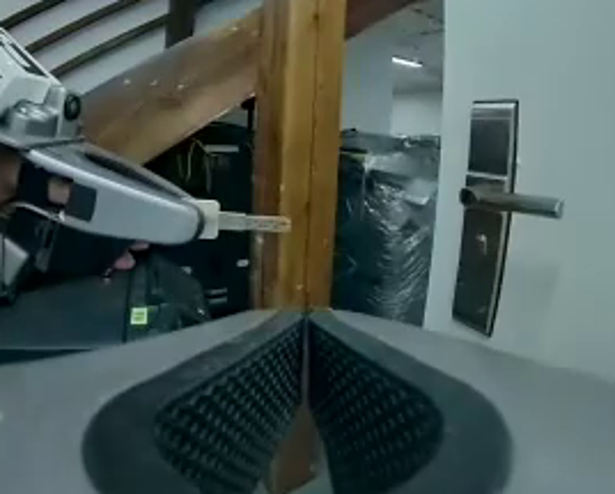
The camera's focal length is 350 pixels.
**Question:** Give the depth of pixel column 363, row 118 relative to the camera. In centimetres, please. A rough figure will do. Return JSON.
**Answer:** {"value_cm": 282}

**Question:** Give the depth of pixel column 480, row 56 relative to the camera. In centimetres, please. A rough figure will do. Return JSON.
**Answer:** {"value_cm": 42}

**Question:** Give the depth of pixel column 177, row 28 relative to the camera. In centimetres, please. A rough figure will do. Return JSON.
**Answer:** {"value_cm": 170}

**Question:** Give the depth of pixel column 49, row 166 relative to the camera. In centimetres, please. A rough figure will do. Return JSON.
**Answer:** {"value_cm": 16}

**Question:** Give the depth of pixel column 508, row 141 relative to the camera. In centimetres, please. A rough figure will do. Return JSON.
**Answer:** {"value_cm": 41}

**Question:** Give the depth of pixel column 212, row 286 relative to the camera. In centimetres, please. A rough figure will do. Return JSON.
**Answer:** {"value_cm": 143}

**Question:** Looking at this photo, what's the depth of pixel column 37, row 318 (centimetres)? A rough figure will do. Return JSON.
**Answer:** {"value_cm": 63}

